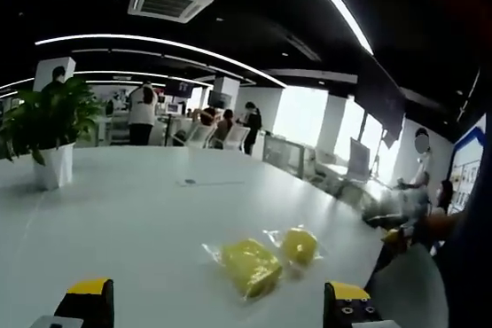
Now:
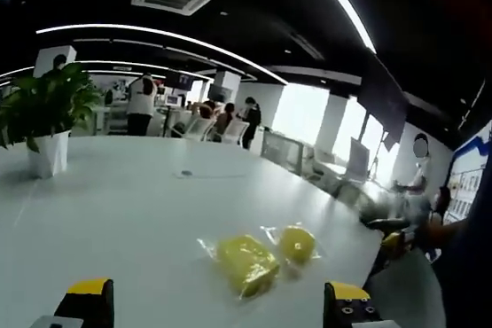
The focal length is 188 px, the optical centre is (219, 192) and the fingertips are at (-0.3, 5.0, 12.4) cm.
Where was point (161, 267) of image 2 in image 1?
[167, 272]
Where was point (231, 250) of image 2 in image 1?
[235, 254]
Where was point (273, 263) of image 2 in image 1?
[276, 265]
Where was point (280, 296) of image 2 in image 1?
[284, 297]
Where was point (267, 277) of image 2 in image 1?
[270, 278]
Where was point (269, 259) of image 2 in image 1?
[272, 261]
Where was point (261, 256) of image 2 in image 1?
[264, 259]
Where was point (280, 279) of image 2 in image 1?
[284, 280]
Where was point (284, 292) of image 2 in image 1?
[287, 292]
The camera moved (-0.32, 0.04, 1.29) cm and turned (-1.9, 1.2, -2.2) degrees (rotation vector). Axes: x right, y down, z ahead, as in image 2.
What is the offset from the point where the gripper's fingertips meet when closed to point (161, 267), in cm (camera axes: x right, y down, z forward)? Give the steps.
In image 1: (167, 272)
Lens distortion: small
Without the rotation = (167, 272) rotated by (1.9, -1.2, 2.2) degrees = (161, 263)
Shift in y = 263 - 267 = -4 px, too small to triangulate
Estimated depth ≈ 26.5 cm
Right of the camera ≈ -8.9 cm
Down from the camera ≈ 11.5 cm
Offset = (right, down, depth) - fingertips = (-8.9, 11.5, 26.5) - (-0.3, 5.0, 12.4) = (-8.6, 6.5, 14.1) cm
If I closed now, would that point be between the fingertips? no
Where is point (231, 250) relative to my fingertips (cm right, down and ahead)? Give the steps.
In image 1: (235, 254)
Lens distortion: small
Without the rotation = (235, 254) rotated by (1.9, -1.2, 2.2) degrees = (229, 248)
Shift in x = 229 - 231 = -2 px, too small to triangulate
Estimated depth ≈ 28.2 cm
Right of the camera ≈ 2.0 cm
Down from the camera ≈ 9.0 cm
Offset = (right, down, depth) - fingertips = (2.0, 9.0, 28.2) - (-0.3, 5.0, 12.4) = (2.3, 4.0, 15.8) cm
If I closed now, would that point be between the fingertips? no
